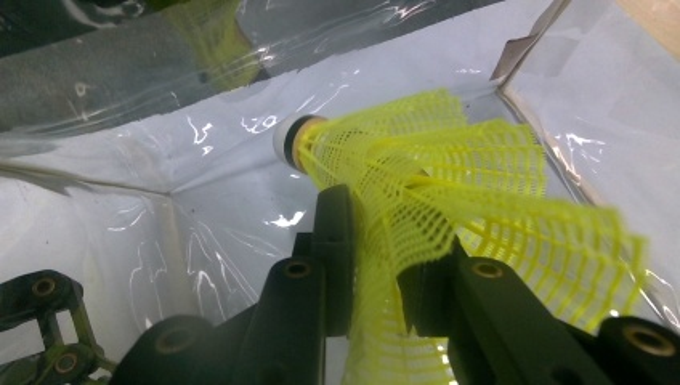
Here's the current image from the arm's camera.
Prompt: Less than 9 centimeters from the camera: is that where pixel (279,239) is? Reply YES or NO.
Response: NO

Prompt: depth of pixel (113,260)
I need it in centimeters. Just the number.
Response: 20.0

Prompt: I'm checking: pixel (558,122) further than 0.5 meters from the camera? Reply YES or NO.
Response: NO

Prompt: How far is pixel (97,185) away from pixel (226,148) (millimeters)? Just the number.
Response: 84

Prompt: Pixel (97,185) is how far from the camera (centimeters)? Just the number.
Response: 21.8

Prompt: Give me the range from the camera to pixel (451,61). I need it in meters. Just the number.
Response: 0.254

